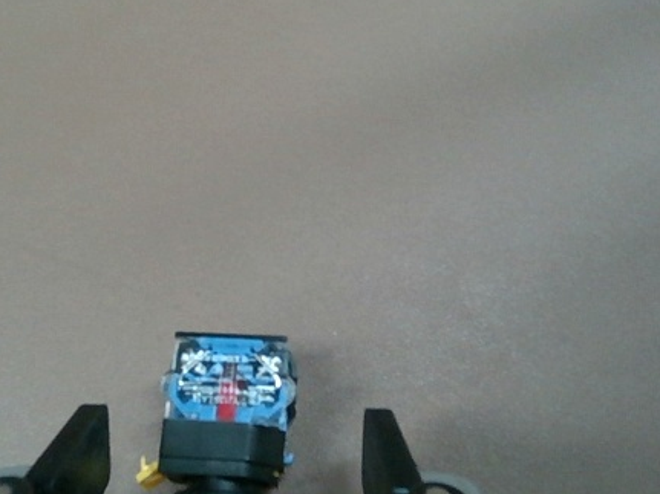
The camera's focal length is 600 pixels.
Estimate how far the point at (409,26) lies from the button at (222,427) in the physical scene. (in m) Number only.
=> 0.181
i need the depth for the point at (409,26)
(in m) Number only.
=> 0.250
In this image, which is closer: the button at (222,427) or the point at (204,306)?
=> button at (222,427)
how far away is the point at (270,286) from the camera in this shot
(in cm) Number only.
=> 20.2
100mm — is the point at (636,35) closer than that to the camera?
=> No.
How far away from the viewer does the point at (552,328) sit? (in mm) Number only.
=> 202
